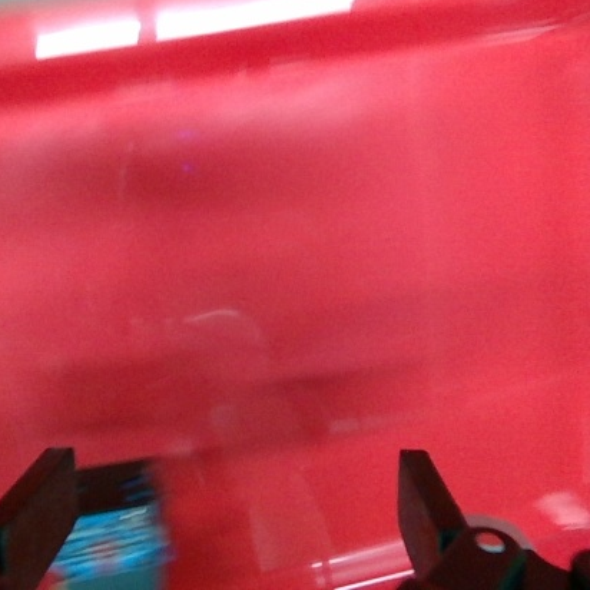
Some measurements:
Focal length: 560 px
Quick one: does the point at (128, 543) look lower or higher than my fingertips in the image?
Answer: lower
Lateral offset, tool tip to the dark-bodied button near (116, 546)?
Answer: left 42 millimetres
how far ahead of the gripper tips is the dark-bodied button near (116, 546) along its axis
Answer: ~15 millimetres
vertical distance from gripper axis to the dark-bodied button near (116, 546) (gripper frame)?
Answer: down 37 millimetres
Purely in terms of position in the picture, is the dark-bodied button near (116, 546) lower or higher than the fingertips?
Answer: lower
